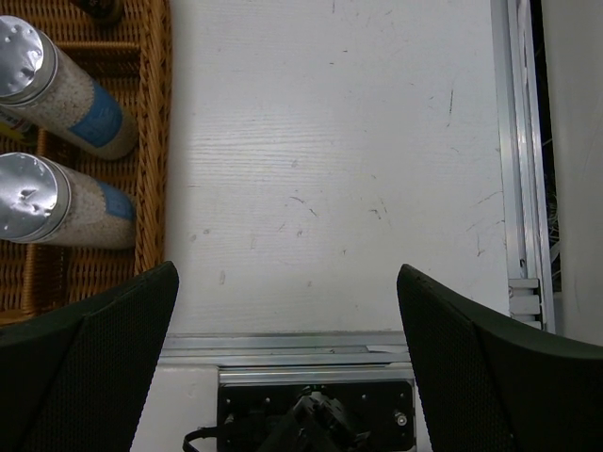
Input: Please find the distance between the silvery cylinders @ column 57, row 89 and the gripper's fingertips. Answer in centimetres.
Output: 23.4
